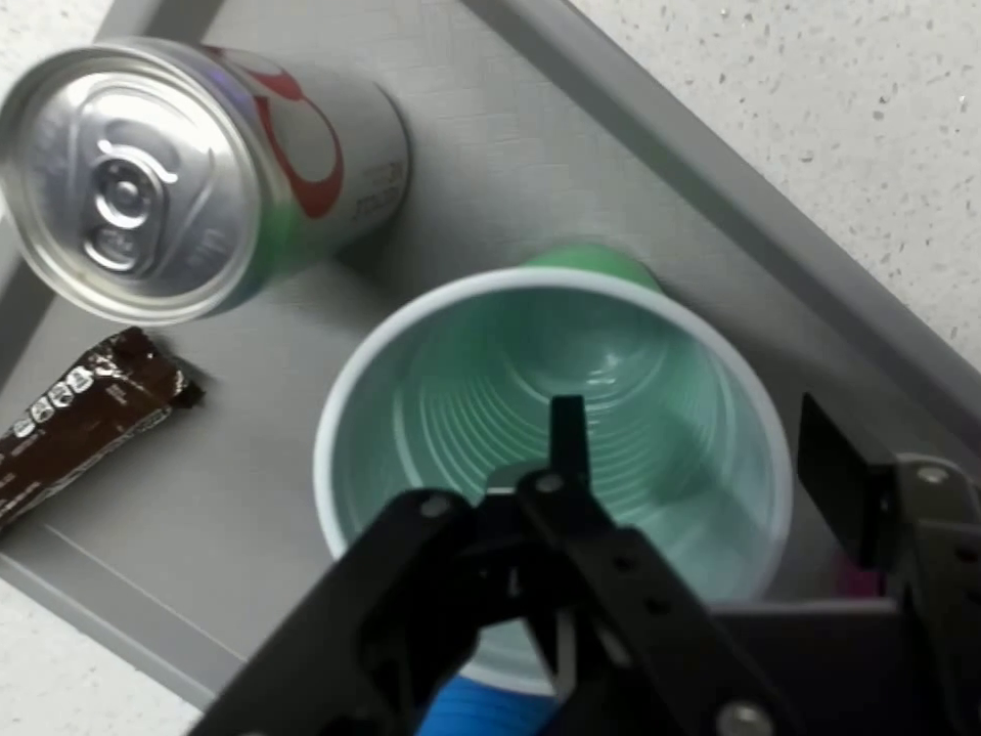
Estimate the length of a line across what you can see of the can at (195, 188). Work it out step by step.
True span ≈ 5.7 cm
Endpoints: (176, 322), (217, 48)
Span in the image = √((217 − 176)² + (322 − 48)²) = 277 px
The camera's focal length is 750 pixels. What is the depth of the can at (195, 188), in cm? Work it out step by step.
Depth = focal length × true span ÷ span in the image = 750 × 5.7 ÷ 277 = 15.4 cm
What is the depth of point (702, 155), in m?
0.23
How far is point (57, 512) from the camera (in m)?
0.30
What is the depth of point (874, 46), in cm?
22.1
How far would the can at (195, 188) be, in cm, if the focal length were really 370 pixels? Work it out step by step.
Depth = focal length × true span ÷ span in the image = 370 × 5.7 ÷ 277 = 7.6 cm
